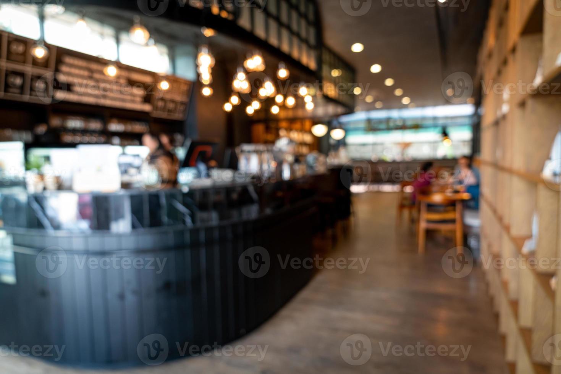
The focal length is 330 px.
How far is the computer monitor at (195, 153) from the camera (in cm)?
344.9
